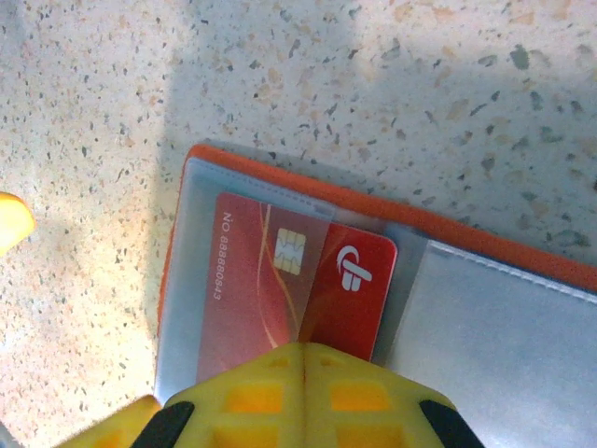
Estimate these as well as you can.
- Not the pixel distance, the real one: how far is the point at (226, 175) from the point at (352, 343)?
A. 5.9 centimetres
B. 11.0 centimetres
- A. 5.9 centimetres
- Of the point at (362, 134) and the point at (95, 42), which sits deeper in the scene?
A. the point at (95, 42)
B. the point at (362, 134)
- A. the point at (95, 42)
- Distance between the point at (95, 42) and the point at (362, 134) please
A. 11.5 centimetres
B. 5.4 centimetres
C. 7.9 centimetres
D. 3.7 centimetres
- A. 11.5 centimetres
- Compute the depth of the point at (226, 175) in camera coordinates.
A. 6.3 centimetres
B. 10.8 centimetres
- B. 10.8 centimetres
